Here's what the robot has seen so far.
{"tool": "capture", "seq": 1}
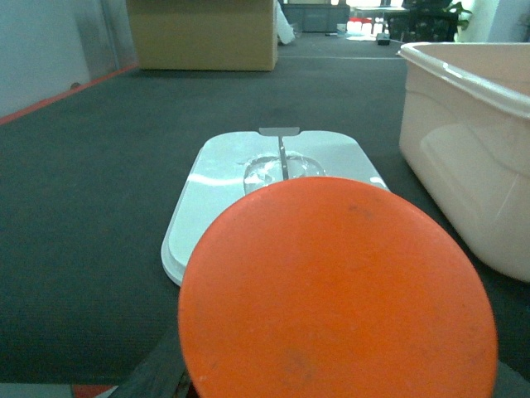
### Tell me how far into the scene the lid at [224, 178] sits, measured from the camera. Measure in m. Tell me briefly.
About 0.400 m.

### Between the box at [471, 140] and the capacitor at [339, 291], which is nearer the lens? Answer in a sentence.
The capacitor is nearer the lens.

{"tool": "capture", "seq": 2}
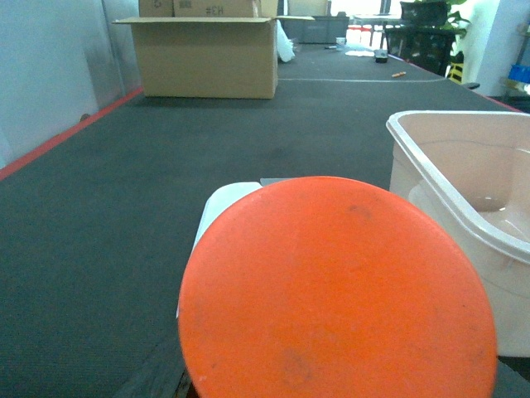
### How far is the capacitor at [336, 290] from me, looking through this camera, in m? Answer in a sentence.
The camera is 0.069 m from the capacitor at [336, 290].

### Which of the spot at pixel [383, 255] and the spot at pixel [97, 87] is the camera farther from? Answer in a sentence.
The spot at pixel [97, 87] is further.

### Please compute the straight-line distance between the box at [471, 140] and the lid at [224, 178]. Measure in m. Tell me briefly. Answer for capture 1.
Straight line: 0.256 m.

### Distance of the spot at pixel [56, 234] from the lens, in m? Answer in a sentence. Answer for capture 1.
I'd estimate 0.334 m.

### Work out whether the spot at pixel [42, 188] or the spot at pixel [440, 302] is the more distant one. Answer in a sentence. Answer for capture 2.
The spot at pixel [42, 188], it's more distant.

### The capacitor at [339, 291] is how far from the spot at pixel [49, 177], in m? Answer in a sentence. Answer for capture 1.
They're about 0.493 m apart.

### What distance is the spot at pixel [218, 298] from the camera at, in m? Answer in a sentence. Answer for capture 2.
The camera is 0.071 m from the spot at pixel [218, 298].

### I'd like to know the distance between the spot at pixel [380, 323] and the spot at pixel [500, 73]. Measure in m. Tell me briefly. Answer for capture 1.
About 0.511 m.

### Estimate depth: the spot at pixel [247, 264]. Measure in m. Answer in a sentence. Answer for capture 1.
It's roughly 0.070 m from the lens.

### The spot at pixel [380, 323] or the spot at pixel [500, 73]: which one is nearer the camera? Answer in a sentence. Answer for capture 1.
The spot at pixel [380, 323] is nearer the lens.

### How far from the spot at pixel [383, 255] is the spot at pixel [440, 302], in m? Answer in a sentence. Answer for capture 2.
They're about 0.014 m apart.

